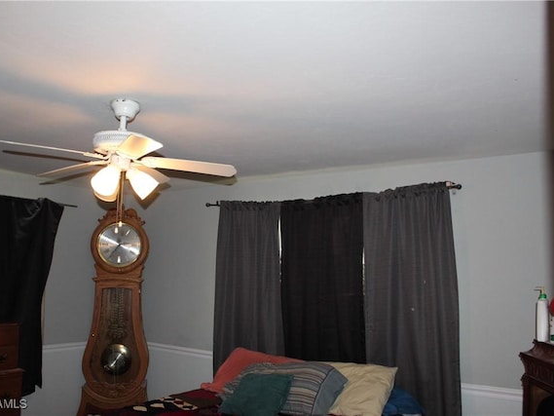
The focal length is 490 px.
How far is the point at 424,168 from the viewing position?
12.7 feet

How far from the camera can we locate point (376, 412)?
3.04 m

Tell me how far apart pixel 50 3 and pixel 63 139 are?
1791 mm

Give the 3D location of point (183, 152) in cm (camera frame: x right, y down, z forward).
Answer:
(-69, -41, 358)

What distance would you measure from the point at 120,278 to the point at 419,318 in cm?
268

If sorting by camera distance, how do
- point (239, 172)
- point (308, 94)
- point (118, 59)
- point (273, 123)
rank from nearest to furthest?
point (118, 59) → point (308, 94) → point (273, 123) → point (239, 172)

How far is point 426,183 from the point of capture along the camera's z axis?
377cm

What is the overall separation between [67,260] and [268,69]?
3.61 meters

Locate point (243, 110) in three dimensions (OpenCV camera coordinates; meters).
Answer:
(-0.18, -0.53, 2.66)

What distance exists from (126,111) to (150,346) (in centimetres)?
324

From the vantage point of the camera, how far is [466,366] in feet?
11.6

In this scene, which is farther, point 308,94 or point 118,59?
point 308,94

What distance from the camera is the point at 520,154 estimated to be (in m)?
3.51

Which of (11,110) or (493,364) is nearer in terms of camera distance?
(11,110)

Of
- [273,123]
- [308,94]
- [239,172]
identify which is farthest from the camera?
[239,172]

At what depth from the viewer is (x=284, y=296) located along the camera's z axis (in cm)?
420

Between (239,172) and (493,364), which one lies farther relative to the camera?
(239,172)

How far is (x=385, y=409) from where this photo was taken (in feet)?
10.3

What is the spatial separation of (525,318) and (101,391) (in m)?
3.58

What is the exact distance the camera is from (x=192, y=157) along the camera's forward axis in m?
3.72

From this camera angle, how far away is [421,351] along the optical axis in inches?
139

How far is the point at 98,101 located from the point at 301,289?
2.33 meters

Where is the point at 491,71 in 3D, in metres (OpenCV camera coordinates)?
(0.94, -0.60, 2.15)
